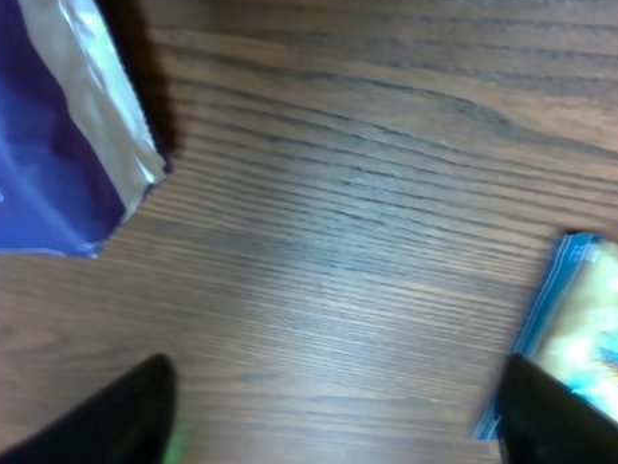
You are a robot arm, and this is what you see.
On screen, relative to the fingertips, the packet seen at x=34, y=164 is higher.
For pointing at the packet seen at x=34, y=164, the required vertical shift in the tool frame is up.
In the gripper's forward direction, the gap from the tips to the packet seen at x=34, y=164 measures 2.0 centimetres.
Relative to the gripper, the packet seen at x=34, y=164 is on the left.
